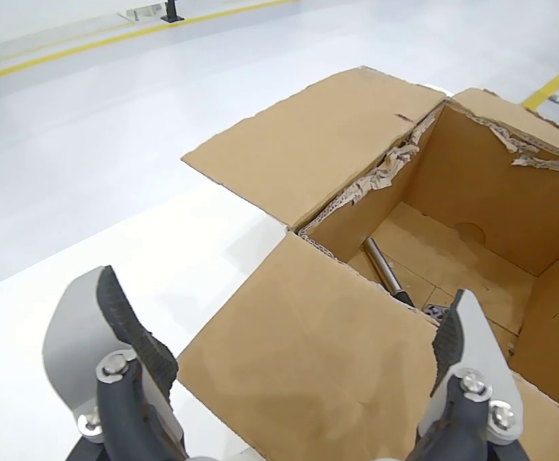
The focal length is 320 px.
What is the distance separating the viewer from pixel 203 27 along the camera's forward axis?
2743mm

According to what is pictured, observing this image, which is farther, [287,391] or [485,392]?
[287,391]

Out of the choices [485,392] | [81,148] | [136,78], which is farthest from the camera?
[136,78]

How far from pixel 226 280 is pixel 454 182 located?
334mm

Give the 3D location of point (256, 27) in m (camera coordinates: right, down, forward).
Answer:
(-0.179, -1.620, 2.791)

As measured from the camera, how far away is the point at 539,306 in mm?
356

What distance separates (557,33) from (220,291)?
15.535 ft

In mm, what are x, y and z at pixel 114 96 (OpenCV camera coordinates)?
(-949, -766, 1973)

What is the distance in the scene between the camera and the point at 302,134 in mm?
314

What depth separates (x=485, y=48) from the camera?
2.857 m

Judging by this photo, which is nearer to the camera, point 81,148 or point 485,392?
point 485,392

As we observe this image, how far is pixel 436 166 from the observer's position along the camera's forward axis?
1.488 feet

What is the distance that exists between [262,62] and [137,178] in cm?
135.5

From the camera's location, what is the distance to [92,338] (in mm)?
71

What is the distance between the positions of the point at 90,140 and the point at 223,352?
71.83 inches

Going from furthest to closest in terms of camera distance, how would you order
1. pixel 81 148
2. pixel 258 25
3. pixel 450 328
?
pixel 258 25, pixel 81 148, pixel 450 328

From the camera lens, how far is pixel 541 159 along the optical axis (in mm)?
358

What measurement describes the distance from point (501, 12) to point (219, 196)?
4.651 meters

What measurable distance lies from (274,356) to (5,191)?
172.2 cm

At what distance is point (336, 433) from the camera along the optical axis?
15.5 centimetres

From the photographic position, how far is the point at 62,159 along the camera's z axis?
62.00 inches

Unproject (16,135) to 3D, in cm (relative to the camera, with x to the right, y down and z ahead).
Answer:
(-132.5, -48.1, 168.4)

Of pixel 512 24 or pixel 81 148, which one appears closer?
pixel 81 148
